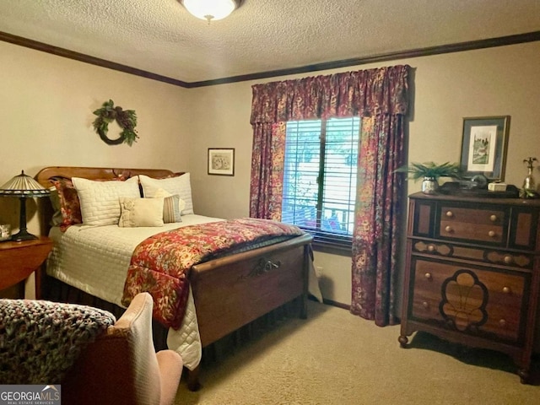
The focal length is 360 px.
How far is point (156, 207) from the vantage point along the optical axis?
10.3 feet

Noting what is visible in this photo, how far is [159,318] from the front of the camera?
209cm

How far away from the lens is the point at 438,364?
2.49 m

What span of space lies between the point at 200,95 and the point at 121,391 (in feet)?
12.9

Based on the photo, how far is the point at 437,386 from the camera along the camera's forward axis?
224cm

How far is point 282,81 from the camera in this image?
365cm

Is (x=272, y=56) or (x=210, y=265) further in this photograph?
(x=272, y=56)

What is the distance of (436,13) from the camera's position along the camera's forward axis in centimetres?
228

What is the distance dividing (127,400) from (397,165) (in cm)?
268

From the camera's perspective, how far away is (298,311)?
10.7 feet

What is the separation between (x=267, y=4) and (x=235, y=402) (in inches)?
94.4

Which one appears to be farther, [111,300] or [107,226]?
[107,226]

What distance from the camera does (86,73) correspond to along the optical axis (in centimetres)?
348

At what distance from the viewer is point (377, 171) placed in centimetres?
310

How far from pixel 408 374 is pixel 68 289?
2.74 meters

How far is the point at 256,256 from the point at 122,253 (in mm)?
930

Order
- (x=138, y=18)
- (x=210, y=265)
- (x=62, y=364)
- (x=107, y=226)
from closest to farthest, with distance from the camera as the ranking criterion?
(x=62, y=364) → (x=210, y=265) → (x=138, y=18) → (x=107, y=226)

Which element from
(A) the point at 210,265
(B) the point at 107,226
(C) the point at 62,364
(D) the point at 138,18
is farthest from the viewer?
(B) the point at 107,226

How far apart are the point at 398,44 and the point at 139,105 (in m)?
2.72

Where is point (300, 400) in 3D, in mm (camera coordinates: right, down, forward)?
(178, 1141, 2061)

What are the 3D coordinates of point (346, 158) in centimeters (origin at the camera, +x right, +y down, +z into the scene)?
(72, -42, 339)

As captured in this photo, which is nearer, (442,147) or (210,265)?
(210,265)

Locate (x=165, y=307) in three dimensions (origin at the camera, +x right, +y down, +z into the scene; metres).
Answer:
(-0.60, 0.61, 2.06)
